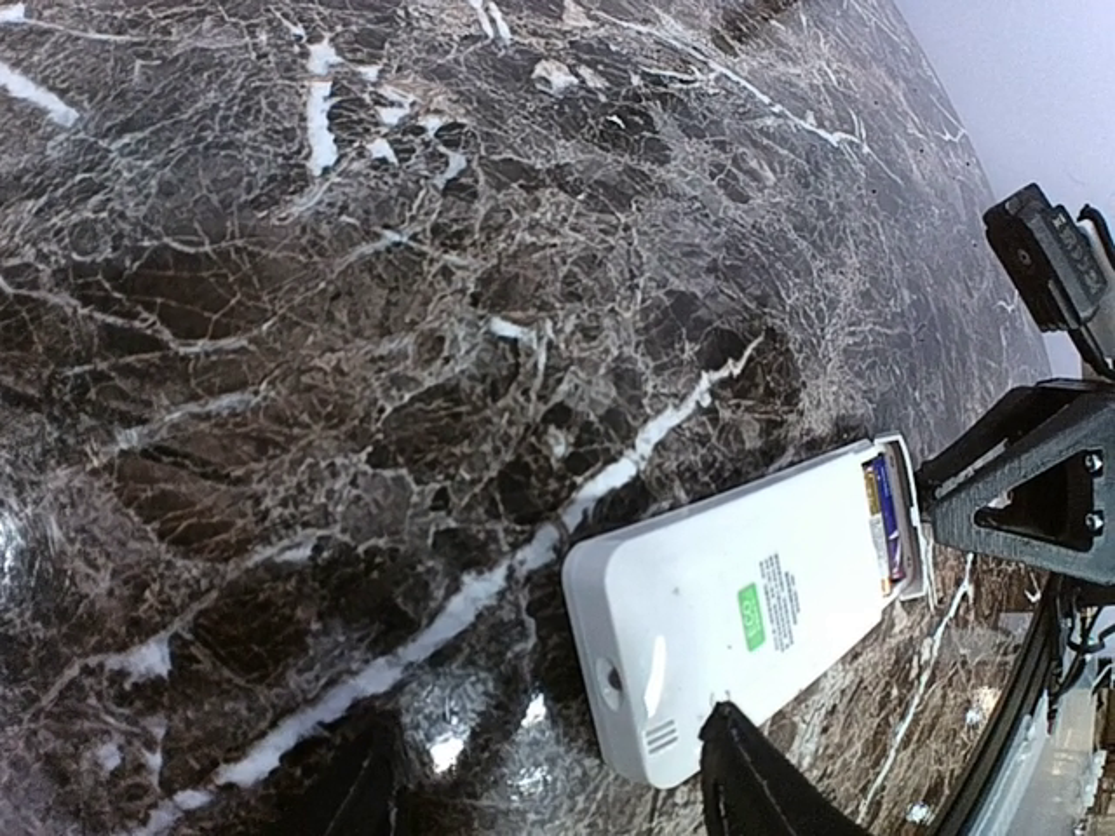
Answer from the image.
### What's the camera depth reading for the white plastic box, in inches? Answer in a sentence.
It's 4.8 in away.

